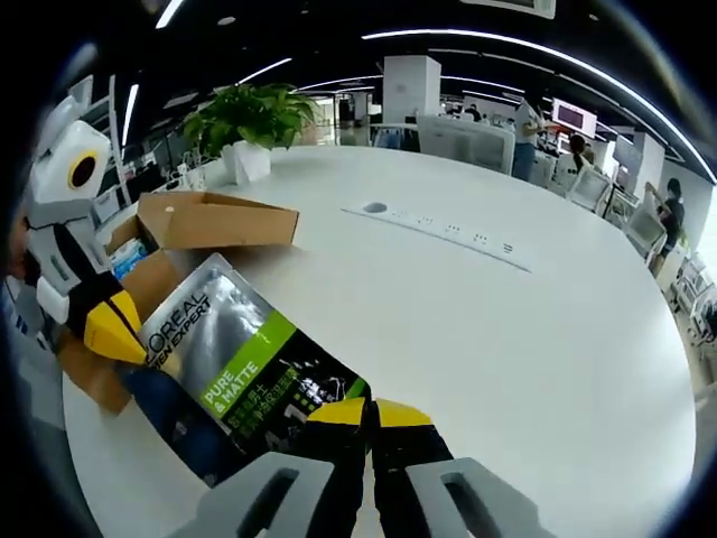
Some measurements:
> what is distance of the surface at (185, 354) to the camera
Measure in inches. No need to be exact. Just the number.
4
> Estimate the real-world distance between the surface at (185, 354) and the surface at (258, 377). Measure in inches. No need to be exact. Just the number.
2
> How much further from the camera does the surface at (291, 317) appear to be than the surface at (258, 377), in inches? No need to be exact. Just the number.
3
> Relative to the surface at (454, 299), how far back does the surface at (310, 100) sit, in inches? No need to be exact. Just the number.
12
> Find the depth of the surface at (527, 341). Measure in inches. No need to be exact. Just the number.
7
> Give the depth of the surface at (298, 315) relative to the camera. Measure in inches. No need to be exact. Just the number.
8
